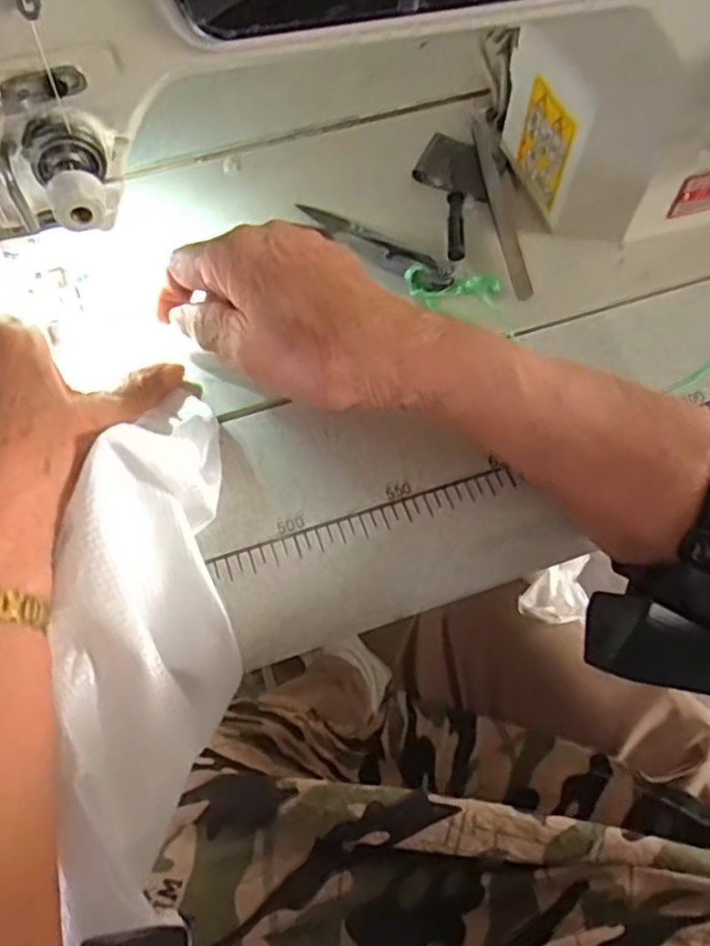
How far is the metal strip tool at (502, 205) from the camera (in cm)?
39.5
